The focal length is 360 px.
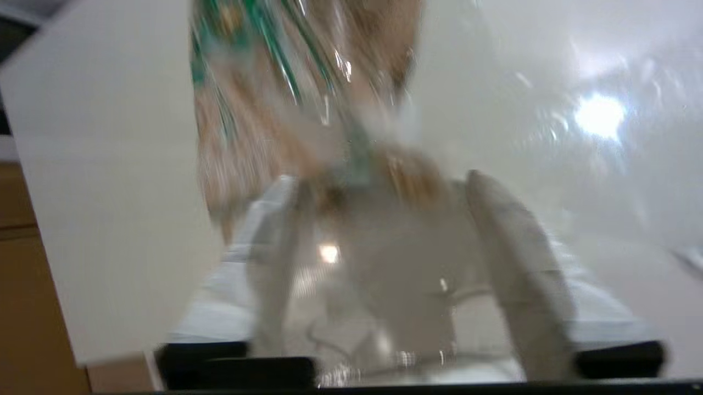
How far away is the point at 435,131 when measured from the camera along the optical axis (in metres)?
0.242

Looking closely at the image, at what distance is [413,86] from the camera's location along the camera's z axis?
0.800 feet

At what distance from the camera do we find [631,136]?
20.1 cm
